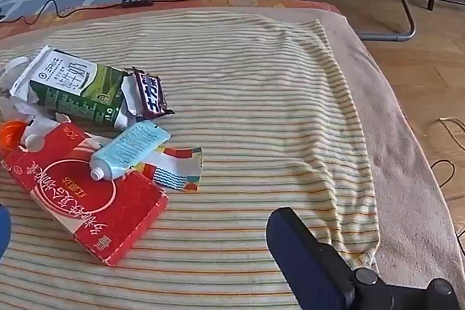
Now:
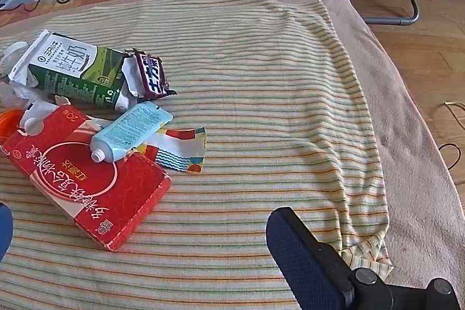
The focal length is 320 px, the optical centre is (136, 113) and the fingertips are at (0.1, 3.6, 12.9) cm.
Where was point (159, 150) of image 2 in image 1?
[156, 168]
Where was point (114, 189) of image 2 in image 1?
[112, 206]
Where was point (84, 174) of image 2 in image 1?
[84, 191]
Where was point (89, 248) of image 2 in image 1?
[87, 263]
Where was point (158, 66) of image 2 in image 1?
[157, 85]
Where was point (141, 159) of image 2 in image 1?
[139, 177]
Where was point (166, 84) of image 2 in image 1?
[164, 103]
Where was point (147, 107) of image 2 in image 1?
[146, 126]
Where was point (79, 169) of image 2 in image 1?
[78, 186]
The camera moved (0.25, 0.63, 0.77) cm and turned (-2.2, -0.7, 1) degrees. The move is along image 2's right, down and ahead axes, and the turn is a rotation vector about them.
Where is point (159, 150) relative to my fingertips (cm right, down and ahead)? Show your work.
Match in image 1: (156, 168)
Lens distortion: small
With the camera's turn undone = (156, 168) rotated by (2.2, 0.7, -1) degrees = (161, 155)
Parallax in y = 155 − 150 = 5 px, too small to triangulate
Depth by eye ≈ 28.9 cm
Right of the camera = (x − centre x) × depth ÷ focal length = (159 − 136) × 28.9 ÷ 320 = 2.1 cm
Down from the camera = (y − centre y) × depth ÷ focal length = (150 − 113) × 28.9 ÷ 320 = 3.3 cm
From the fingertips = (right, down, depth) − fingertips = (2.1, 3.3, 28.9) − (0.1, 3.6, 12.9) = (2.0, -0.3, 16.0) cm
Between the fingers? no
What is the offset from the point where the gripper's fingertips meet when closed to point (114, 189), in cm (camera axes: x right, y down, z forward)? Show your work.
Match in image 1: (112, 206)
Lens distortion: small
With the camera's turn undone = (112, 206) rotated by (2.2, 0.7, -1) degrees = (118, 193)
Parallax in x = 118 − 114 = 4 px, too small to triangulate
Depth by eye ≈ 25.3 cm
Right of the camera = (x − centre x) × depth ÷ focal length = (114 − 136) × 25.3 ÷ 320 = -1.7 cm
Down from the camera = (y − centre y) × depth ÷ focal length = (189 − 113) × 25.3 ÷ 320 = 6.0 cm
From the fingertips = (right, down, depth) − fingertips = (-1.7, 6.0, 25.3) − (0.1, 3.6, 12.9) = (-1.8, 2.4, 12.4) cm
Between the fingers? no
